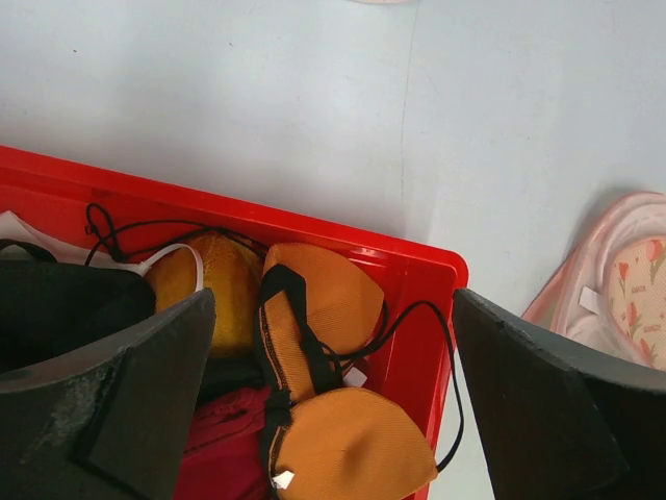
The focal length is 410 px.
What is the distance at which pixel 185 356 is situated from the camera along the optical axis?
122 mm

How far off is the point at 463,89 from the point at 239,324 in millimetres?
328

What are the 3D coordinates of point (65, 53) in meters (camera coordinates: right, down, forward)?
(-0.207, -0.152, 0.306)

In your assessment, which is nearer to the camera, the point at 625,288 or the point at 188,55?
the point at 188,55

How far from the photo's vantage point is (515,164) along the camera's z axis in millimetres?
447

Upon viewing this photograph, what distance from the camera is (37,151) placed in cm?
30.3

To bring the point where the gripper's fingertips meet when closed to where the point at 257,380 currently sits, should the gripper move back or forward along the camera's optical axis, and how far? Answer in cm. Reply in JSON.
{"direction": "forward", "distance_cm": 13.0}

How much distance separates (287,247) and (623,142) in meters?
0.454

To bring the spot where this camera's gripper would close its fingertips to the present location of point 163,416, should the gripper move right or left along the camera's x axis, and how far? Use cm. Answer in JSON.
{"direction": "left", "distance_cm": 4.4}

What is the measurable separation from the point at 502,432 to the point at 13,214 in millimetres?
349

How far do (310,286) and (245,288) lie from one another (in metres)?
0.054

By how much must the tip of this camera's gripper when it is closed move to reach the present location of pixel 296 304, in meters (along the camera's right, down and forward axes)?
(-0.029, 0.021, 0.156)

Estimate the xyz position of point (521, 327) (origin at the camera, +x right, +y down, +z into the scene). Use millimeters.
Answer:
(48, 19, 105)

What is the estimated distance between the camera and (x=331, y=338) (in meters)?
0.339

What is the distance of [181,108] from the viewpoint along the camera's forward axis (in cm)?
33.4

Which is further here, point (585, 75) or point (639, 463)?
point (585, 75)

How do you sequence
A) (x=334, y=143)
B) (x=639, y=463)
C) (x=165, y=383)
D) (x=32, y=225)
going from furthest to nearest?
(x=334, y=143) → (x=32, y=225) → (x=165, y=383) → (x=639, y=463)

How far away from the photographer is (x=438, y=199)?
41.6cm

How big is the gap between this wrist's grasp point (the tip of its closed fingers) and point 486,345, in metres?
0.057

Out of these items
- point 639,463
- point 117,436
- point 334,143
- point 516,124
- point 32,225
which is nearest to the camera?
point 639,463

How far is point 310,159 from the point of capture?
0.371m

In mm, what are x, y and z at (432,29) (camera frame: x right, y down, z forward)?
(98, -228, 412)

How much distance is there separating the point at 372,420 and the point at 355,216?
180 millimetres

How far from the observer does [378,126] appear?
39.3 centimetres

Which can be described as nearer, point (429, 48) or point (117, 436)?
point (117, 436)

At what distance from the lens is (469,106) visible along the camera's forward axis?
42.7 cm

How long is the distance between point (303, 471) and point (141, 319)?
0.563 ft
